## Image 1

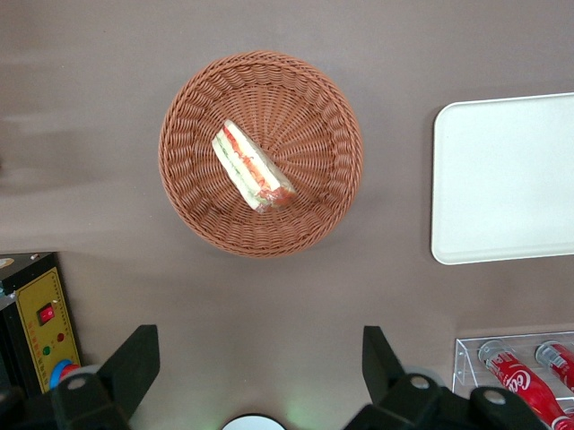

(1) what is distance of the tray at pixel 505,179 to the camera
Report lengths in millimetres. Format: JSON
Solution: {"answer_mm": 564}
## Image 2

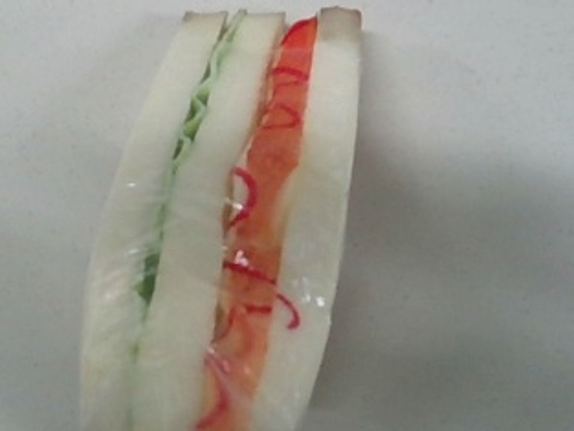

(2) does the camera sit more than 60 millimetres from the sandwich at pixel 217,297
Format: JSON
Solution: {"answer": true}
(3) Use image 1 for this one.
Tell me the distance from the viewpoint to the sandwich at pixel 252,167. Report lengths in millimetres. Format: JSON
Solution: {"answer_mm": 457}
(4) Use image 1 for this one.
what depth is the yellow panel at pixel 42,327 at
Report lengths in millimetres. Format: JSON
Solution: {"answer_mm": 538}
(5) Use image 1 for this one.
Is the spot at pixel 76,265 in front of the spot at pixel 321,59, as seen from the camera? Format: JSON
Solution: {"answer": false}
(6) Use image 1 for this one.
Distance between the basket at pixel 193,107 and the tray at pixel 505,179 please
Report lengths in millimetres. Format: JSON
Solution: {"answer_mm": 506}
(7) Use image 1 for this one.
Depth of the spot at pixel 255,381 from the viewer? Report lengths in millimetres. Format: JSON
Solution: {"answer_mm": 667}
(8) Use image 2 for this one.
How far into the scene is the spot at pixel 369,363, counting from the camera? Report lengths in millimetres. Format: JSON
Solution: {"answer_mm": 228}
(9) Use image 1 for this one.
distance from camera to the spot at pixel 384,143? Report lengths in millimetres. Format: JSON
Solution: {"answer_mm": 549}
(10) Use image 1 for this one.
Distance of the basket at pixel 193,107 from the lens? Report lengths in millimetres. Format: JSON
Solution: {"answer_mm": 501}
